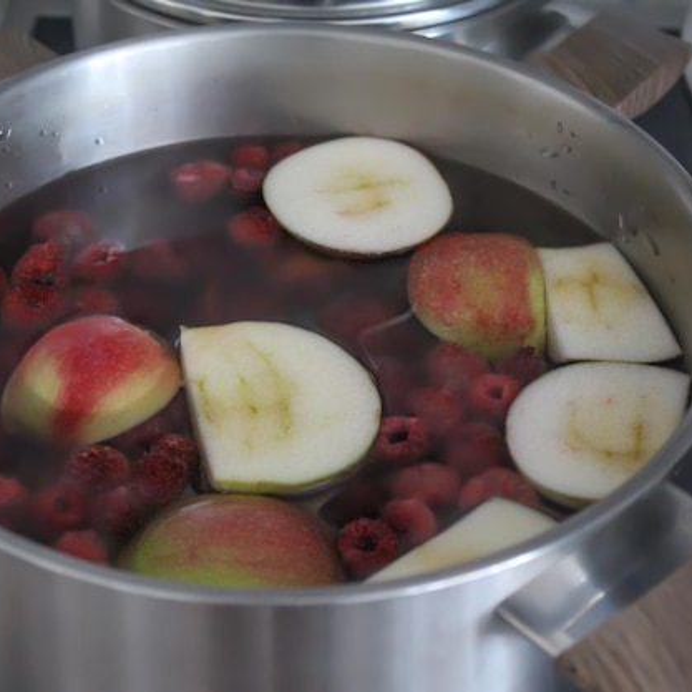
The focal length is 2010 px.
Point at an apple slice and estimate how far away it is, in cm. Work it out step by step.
Pixel: (276, 405)
Edge pixels: (181, 362), (369, 448)
Size in the image = sqrt((369 - 181)^2 + (448 - 362)^2) = 207 px
True size ≈ 6.0 cm
Distance from the camera = focal length * true size / size in the image = 2010 * 6.0 / 207 = 58.3 cm
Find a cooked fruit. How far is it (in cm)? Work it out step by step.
Pixel: (234, 545)
Edge pixels: (130, 541), (334, 550)
Size in the image = sqrt((334 - 130)^2 + (550 - 541)^2) = 204 px
True size ≈ 5.4 cm
Distance from the camera = focal length * true size / size in the image = 2010 * 5.4 / 204 = 53.2 cm
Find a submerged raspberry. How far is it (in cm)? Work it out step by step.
Pixel: (498, 488)
Edge pixels: (460, 490), (535, 488)
Size in the image = sqrt((535 - 460)^2 + (490 - 488)^2) = 75 px
True size ≈ 2.1 cm
Distance from the camera = focal length * true size / size in the image = 2010 * 2.1 / 75 = 56.3 cm
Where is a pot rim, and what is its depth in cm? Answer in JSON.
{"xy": [309, 594], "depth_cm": 46.9}
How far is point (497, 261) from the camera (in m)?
0.634
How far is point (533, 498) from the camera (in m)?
0.558
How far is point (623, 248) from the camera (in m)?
0.647
